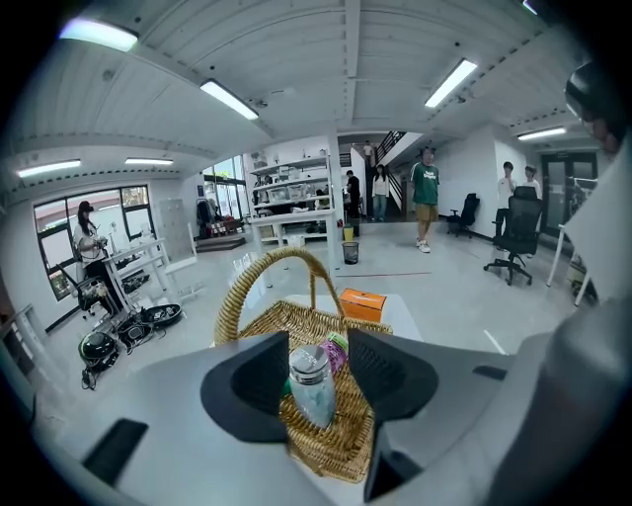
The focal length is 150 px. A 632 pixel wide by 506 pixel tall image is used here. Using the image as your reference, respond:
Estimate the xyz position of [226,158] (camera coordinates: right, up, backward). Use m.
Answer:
(-2.610, 2.780, -3.380)

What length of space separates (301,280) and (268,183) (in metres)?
2.798

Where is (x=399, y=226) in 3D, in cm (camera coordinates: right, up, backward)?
(204.4, 75.5, -347.6)

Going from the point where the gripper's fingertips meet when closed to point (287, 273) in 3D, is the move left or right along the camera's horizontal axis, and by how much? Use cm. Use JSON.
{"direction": "left", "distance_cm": 41.5}

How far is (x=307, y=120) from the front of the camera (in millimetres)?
2603

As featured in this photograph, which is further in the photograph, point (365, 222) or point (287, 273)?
point (365, 222)

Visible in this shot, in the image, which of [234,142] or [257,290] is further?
[234,142]

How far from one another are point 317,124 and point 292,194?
1.851 m

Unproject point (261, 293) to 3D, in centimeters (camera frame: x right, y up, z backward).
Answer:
(-61.1, -38.8, -150.1)

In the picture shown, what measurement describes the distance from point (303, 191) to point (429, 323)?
300.9 cm

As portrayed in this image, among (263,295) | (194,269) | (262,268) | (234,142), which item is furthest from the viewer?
(234,142)

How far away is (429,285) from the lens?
1290 millimetres

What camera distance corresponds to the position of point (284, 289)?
1546 mm

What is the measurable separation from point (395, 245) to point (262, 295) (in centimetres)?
240.4

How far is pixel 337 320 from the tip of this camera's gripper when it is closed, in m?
0.101

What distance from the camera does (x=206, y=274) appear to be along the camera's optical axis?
2141mm

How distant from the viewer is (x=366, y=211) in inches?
203.06

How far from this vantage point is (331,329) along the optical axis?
0.204 metres

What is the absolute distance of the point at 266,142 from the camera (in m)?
3.115

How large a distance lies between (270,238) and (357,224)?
87.27 inches

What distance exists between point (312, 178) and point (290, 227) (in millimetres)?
1550

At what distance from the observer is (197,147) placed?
2606 millimetres

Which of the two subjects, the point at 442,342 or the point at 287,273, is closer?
the point at 442,342

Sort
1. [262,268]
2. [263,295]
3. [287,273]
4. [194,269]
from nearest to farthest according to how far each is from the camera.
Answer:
[262,268]
[263,295]
[287,273]
[194,269]

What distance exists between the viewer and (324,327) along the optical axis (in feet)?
0.684

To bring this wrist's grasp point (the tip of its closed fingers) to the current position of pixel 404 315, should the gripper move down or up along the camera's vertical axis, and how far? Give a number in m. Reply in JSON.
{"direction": "down", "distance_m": 0.151}

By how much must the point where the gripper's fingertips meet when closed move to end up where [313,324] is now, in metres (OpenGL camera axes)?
(-0.016, -0.051, -0.106)
